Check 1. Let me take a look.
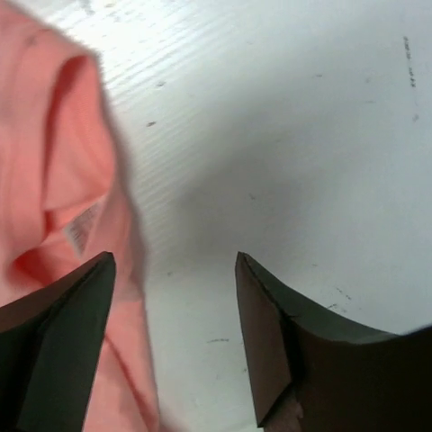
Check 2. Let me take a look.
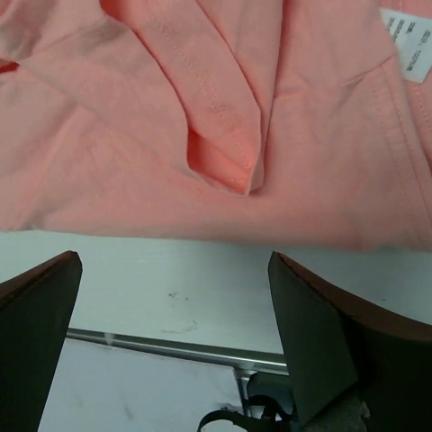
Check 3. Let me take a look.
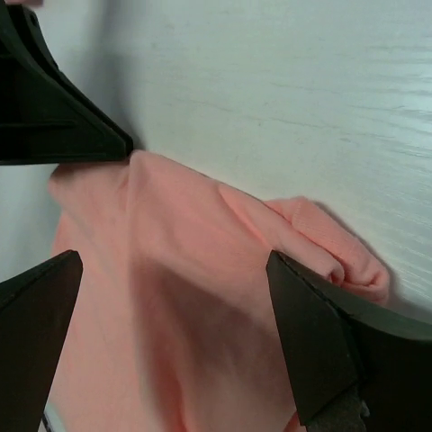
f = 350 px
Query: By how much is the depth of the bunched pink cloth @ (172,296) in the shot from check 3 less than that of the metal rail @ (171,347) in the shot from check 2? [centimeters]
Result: 10.9
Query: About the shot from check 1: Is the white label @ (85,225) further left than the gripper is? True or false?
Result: True
